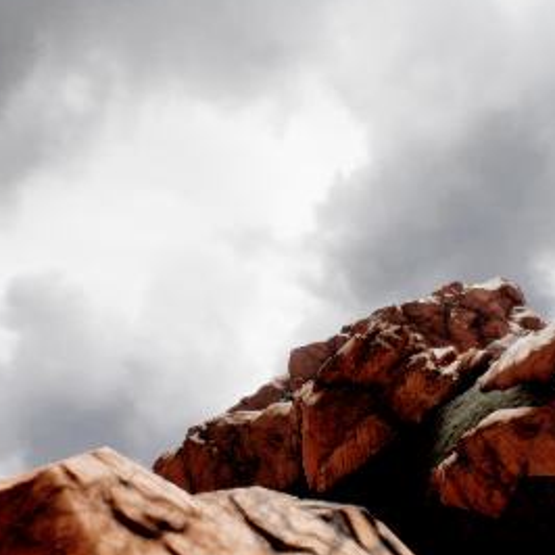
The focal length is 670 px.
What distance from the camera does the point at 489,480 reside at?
2776 cm

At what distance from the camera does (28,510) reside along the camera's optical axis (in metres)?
8.46

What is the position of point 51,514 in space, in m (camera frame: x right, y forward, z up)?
(-2.98, 8.55, -3.20)

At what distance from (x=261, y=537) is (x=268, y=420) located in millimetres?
51839

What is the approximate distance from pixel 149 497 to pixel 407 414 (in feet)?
112

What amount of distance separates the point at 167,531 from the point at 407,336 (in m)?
37.2

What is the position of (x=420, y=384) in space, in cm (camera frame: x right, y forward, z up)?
(904, 4109, -714)

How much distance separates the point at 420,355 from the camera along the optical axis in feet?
140

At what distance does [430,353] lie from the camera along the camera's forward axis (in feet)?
147

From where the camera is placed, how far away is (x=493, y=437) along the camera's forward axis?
1120 inches

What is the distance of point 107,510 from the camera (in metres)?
9.17

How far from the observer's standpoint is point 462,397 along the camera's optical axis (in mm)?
37047

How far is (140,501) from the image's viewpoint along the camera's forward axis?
984 centimetres

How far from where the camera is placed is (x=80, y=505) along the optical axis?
8841 mm

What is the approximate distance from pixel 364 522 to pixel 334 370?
3365 cm

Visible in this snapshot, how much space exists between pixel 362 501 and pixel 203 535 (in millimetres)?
30247

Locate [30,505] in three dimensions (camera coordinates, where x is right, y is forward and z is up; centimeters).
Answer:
(-324, 852, -307)
